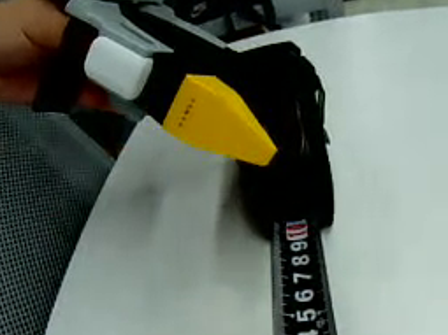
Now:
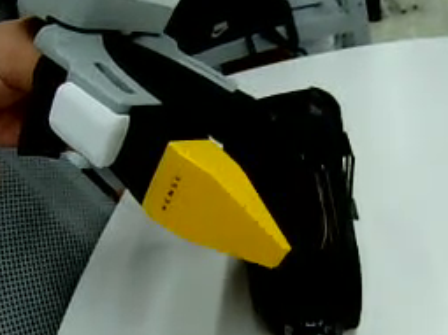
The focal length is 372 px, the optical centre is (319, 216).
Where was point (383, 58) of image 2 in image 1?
[356, 29]
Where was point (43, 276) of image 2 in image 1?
[51, 224]
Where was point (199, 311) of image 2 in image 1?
[198, 231]
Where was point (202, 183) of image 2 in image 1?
[212, 102]
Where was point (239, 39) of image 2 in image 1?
[218, 18]
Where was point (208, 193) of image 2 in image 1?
[215, 111]
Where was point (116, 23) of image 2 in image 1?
out of view
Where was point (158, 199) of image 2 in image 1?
[177, 117]
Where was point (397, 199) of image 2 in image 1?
[365, 137]
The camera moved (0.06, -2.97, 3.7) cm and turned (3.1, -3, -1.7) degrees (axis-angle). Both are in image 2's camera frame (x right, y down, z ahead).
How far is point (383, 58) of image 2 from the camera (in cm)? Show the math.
Same point in image 1: (356, 29)
Lens distortion: too large to triangulate
Depth ≈ 41.5 cm
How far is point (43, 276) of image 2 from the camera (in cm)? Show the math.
Same point in image 1: (51, 224)
Lens distortion: too large to triangulate
Depth ≈ 21.1 cm
